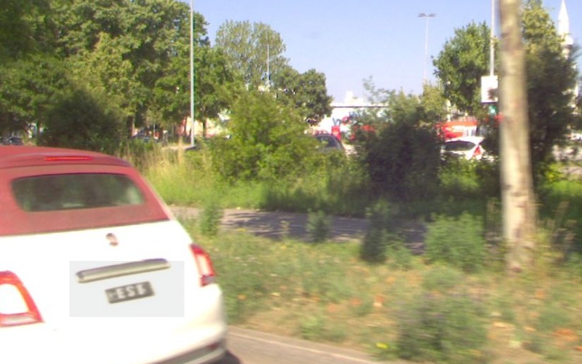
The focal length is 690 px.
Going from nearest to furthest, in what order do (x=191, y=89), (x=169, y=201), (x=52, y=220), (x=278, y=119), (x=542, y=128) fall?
1. (x=52, y=220)
2. (x=169, y=201)
3. (x=542, y=128)
4. (x=278, y=119)
5. (x=191, y=89)

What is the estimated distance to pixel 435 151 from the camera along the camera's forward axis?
1482cm

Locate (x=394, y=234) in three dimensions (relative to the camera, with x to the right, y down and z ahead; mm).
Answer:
(1293, 625, 8455)

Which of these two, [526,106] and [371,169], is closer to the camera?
[526,106]

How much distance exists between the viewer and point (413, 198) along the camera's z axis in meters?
14.6

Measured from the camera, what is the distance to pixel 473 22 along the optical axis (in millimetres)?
35375

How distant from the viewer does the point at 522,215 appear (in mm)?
5823

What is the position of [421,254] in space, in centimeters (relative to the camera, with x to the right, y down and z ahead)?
(177, 94, 918)

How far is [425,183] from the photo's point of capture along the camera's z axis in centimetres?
1458

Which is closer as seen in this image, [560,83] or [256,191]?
[560,83]

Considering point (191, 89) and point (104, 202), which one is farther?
point (191, 89)

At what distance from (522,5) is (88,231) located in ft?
13.7

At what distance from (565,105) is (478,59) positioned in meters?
23.4

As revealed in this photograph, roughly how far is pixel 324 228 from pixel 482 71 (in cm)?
2792

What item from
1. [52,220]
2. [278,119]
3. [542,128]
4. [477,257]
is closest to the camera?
[52,220]

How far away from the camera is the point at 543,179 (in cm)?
1352

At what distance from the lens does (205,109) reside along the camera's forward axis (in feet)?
170

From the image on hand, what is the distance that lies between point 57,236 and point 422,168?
12.6 m

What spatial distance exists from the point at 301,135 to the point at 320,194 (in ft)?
13.8

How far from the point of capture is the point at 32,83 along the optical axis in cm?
6494

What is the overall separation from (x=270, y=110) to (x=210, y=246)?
14170 millimetres

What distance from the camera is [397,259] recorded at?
307 inches

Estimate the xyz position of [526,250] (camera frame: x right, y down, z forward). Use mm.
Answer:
(2056, 572, 5828)
